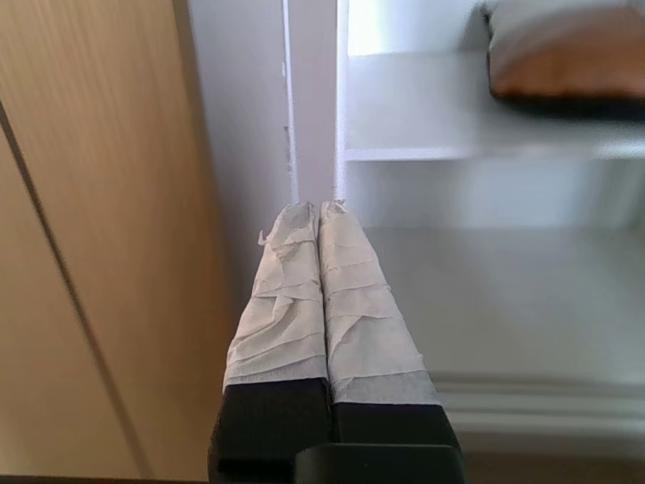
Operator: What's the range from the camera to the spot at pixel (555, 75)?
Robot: around 64.4 centimetres
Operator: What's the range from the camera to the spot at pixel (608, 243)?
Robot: around 119.6 centimetres
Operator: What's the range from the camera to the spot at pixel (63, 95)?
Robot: around 34.1 centimetres
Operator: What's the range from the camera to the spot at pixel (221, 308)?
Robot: around 45.9 centimetres
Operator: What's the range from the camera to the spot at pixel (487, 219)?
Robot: around 123.7 centimetres
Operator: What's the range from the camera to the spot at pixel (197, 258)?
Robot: around 42.3 centimetres
